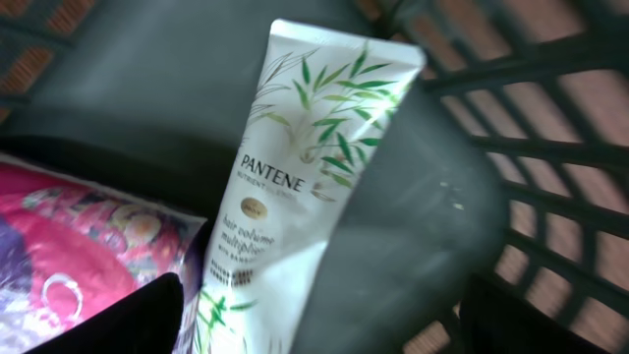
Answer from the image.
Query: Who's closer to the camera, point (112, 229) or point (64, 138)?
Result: point (112, 229)
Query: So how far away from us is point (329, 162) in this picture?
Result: 13.5 centimeters.
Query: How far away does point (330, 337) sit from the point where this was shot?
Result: It's about 20.3 centimeters away.
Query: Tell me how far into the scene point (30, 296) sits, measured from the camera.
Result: Its depth is about 12.9 centimeters.
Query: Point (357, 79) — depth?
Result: Approximately 13.1 centimeters.
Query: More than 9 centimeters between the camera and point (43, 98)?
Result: Yes
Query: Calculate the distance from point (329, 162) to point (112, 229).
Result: About 9.4 centimeters apart.
